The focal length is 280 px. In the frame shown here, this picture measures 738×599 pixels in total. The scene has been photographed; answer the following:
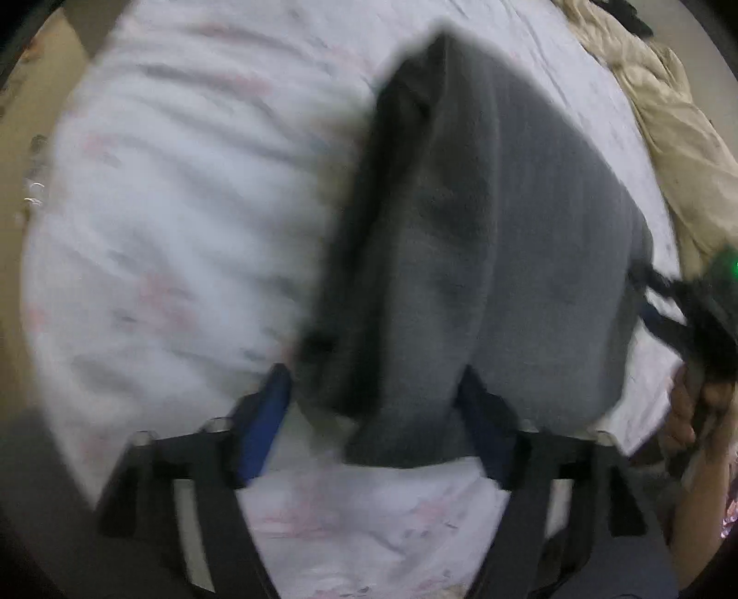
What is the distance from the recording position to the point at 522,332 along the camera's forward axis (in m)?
0.132

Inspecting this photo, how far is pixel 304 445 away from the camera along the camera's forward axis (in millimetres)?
129

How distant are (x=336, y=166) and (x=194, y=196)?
7.1 centimetres

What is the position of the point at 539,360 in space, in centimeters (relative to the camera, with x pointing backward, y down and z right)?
(-13.9, 3.7, 9.8)

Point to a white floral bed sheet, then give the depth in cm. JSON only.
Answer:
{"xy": [175, 221], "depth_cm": 10.1}

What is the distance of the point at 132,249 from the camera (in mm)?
90

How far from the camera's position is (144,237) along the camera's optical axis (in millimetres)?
94

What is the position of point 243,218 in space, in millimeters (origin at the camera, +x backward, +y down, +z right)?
(-114, -34, -56)

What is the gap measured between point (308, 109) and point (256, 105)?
2.8 centimetres

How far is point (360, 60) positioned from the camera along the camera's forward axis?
146 millimetres

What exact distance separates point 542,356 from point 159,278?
0.199 m

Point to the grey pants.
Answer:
[485,240]

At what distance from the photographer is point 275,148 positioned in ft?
0.394

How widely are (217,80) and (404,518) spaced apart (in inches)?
11.54

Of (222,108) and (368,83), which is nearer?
(222,108)

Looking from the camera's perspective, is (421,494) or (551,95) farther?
(551,95)

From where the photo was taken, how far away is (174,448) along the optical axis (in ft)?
0.197

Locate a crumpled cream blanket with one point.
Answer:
[669, 106]

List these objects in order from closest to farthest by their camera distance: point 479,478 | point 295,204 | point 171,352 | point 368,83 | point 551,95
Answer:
1. point 171,352
2. point 295,204
3. point 368,83
4. point 479,478
5. point 551,95

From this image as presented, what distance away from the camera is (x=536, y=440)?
61 mm
